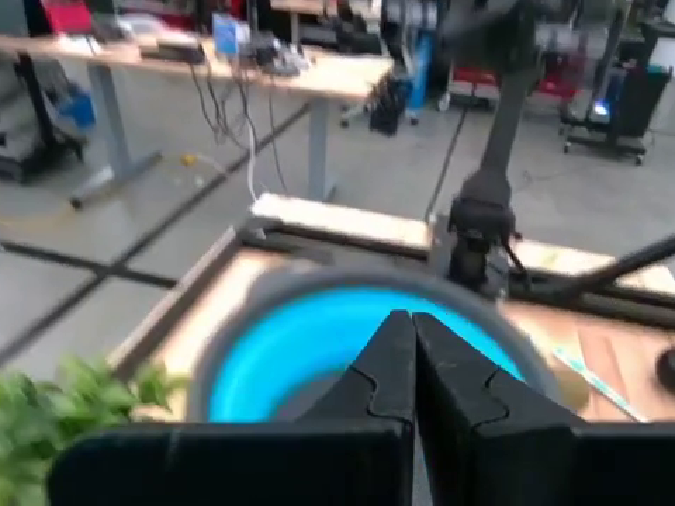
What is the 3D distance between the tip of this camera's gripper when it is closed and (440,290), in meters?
0.213

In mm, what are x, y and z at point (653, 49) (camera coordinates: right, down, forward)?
(2318, -1495, 3163)

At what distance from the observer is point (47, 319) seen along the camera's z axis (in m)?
1.833

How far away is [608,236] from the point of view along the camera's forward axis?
248.7 cm

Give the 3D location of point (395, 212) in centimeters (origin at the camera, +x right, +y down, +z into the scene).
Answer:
(34.0, -23.0, 261.5)

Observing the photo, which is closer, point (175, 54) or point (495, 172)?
point (495, 172)

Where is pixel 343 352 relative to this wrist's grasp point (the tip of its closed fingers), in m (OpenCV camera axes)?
(-0.013, 0.052, 0.223)

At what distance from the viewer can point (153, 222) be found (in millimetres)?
2446

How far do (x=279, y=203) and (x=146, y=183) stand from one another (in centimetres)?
219.3

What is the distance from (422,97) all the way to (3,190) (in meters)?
3.101

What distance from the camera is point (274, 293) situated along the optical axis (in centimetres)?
30.2

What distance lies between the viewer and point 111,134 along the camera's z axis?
2720 millimetres

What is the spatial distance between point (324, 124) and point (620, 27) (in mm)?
2205

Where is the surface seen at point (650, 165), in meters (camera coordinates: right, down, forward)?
(2.475, -0.696, 3.408)

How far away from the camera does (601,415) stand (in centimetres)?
50.6

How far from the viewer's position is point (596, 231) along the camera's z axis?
254.1cm

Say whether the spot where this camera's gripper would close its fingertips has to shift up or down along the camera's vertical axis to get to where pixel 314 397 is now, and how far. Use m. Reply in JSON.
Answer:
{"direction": "down", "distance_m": 0.079}

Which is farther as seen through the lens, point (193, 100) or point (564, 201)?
point (193, 100)

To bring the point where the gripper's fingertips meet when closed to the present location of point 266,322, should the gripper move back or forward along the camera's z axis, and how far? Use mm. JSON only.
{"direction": "forward", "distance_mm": 191}

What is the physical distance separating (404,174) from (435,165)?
1.020 ft

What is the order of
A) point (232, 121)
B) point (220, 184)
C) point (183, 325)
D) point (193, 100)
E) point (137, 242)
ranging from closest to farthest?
point (183, 325) < point (137, 242) < point (220, 184) < point (232, 121) < point (193, 100)

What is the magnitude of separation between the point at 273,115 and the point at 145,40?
4.901ft

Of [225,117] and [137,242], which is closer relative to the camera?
[137,242]

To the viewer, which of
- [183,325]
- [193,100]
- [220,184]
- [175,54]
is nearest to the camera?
[183,325]

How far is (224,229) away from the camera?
2416 millimetres

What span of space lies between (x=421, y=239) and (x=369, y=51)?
6.946 feet

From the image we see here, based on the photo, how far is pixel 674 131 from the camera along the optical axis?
4156 mm
